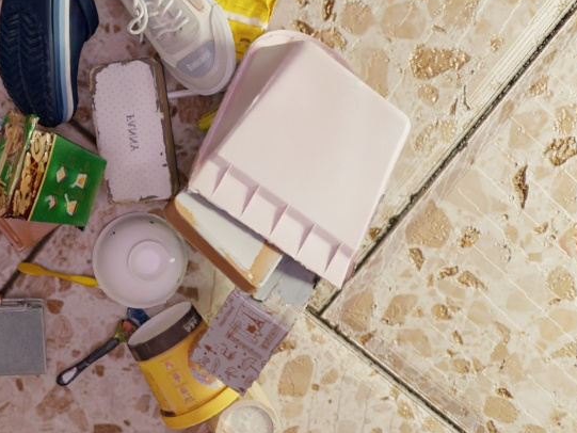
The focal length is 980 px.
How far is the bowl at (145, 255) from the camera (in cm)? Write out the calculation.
Opposite edges: (91, 260), (188, 260)
Real size ≈ 11.5 cm
Size in the image = 188 − 91 = 97 px
Depth = focal length × real size / size in the image = 980 × 11.5 / 97 = 116.2 cm
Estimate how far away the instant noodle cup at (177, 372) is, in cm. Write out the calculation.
Opposite edges: (157, 314), (208, 420)
Real size ≈ 14.2 cm
Size in the image = √((208 − 157)² + (420 − 314)²) = 118 px
Depth = focal length × real size / size in the image = 980 × 14.2 / 118 = 117.9 cm
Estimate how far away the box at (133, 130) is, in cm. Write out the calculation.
Opposite edges: (124, 60), (141, 202)
Real size ≈ 16.8 cm
Size in the image = √((141 − 124)² + (202 − 60)²) = 143 px
Depth = focal length × real size / size in the image = 980 × 16.8 / 143 = 115.1 cm
